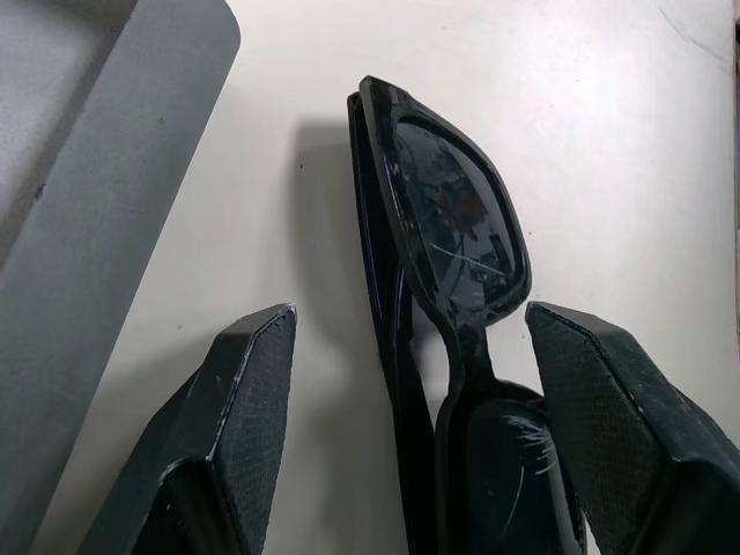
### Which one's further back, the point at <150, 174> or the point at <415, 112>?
The point at <415, 112> is further away.

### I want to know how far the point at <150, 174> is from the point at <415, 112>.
~65 millimetres

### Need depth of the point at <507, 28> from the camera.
Looks like 164 millimetres.

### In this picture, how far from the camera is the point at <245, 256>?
Around 111 millimetres.

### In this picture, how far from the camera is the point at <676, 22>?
197 millimetres or so.

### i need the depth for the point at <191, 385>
I'd estimate 68 millimetres.

